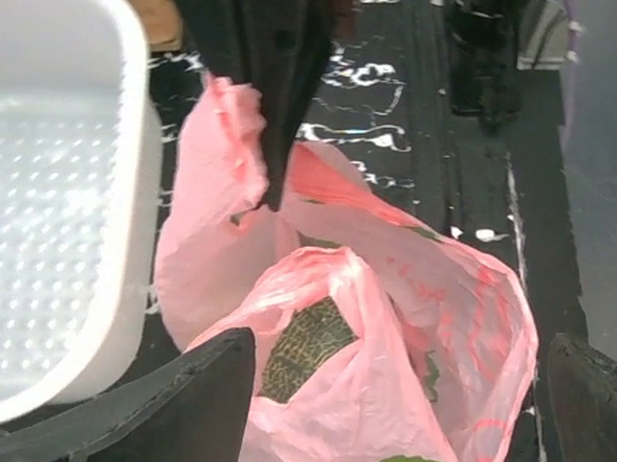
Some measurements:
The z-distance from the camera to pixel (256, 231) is 312mm.
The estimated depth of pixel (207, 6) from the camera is 214mm.
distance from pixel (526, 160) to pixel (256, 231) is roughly 375mm
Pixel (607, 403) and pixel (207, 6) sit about 176mm from each other.
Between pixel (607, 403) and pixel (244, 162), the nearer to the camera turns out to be pixel (607, 403).
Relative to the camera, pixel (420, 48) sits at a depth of 644mm.
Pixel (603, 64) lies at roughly 619mm from the camera.
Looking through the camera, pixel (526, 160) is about 590mm away.
